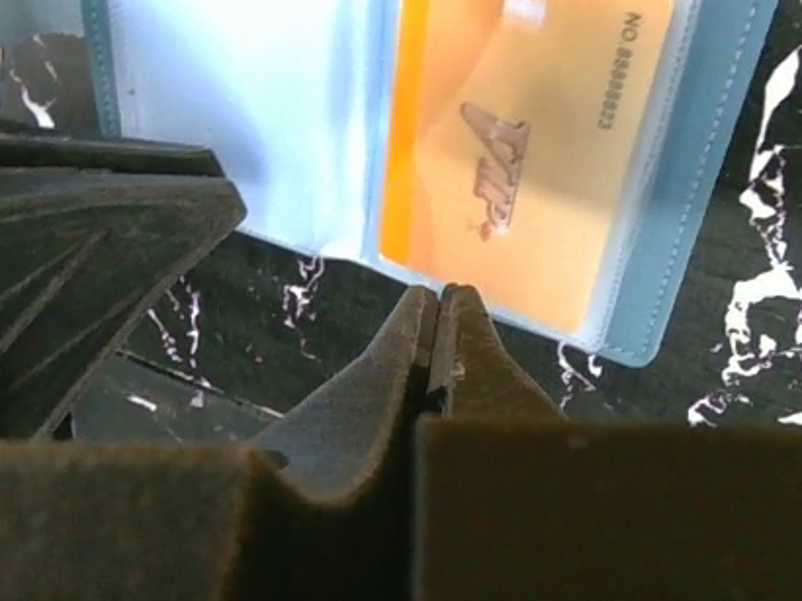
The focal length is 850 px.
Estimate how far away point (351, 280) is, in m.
0.234
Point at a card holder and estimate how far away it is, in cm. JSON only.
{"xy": [448, 47], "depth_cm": 17.8}
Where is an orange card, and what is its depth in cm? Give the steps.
Position in the image: (534, 28)
Endpoints: (393, 92), (631, 158)
Apparent size = √((631 - 393)² + (158 - 92)²) = 247 px
True size ≈ 5.4 cm
Depth = focal length · true size / apparent size = 850 · 5.4 / 247 = 18.6 cm
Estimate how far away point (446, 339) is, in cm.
11.3
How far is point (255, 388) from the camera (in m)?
0.273
